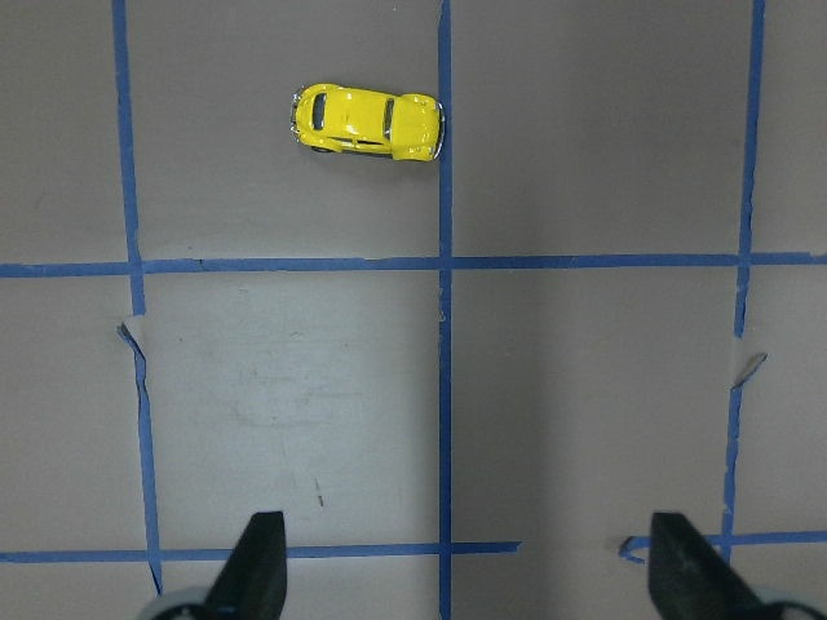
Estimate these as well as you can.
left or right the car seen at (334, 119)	left
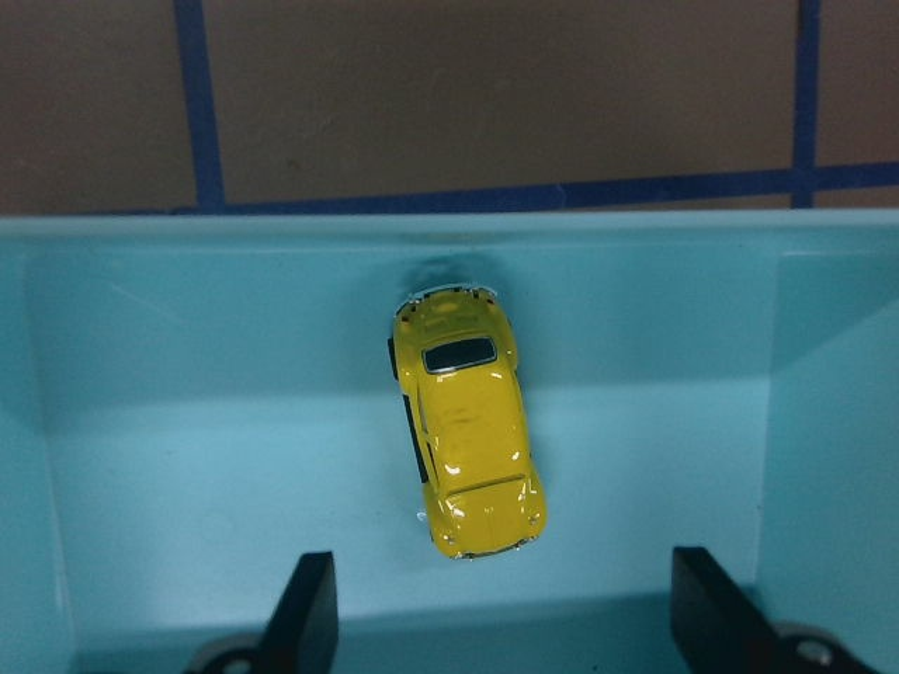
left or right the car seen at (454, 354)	left
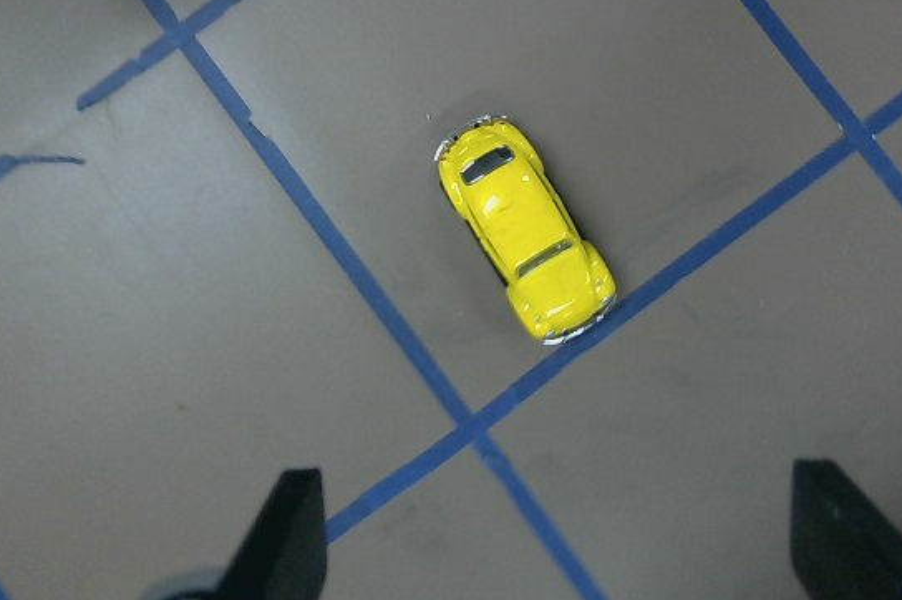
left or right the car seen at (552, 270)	right
